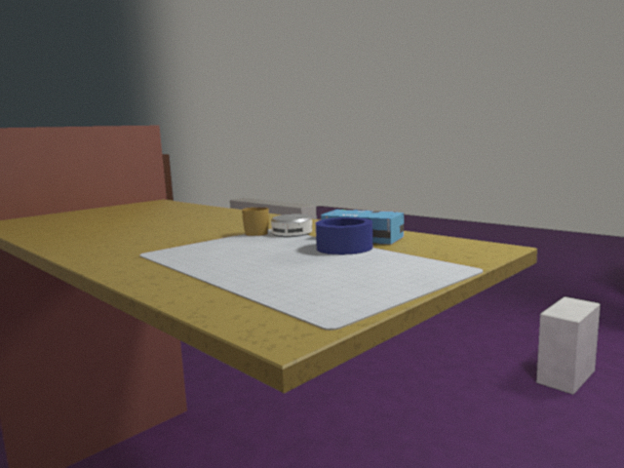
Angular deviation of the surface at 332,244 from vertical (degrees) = 0
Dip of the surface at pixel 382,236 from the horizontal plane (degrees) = 90
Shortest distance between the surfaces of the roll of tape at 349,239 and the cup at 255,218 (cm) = 16.0
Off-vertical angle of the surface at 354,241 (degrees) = 0
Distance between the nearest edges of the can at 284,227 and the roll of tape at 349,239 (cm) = 9.2
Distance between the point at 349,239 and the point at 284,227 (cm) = 20.4
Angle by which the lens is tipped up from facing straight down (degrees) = 79
